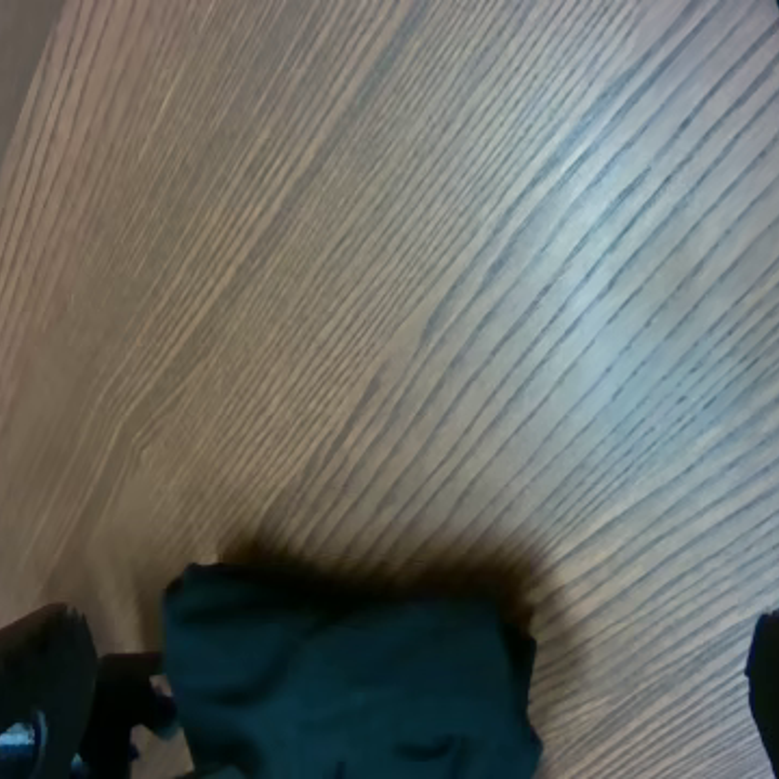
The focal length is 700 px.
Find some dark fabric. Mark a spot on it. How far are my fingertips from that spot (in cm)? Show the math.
Where the fingertips would meet: pixel (418, 644), depth ≈ 9.5 cm
Dark fabric: pixel (347, 684), depth ≈ 32.9 cm
Forward = object depth - fingertip depth = 32.9 - 9.5 = 23.4 cm
Right of the fingertips ≈ -3.4 cm
Down from the fingertips ≈ 10.5 cm
Total distance = sqrt(forward^2 + right^2 + down^2) = sqrt(23.4^2 + (-3.4)^2 + 10.5^2) = 25.9 cm
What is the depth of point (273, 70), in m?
0.320
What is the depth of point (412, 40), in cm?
29.0
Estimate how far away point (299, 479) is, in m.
0.374
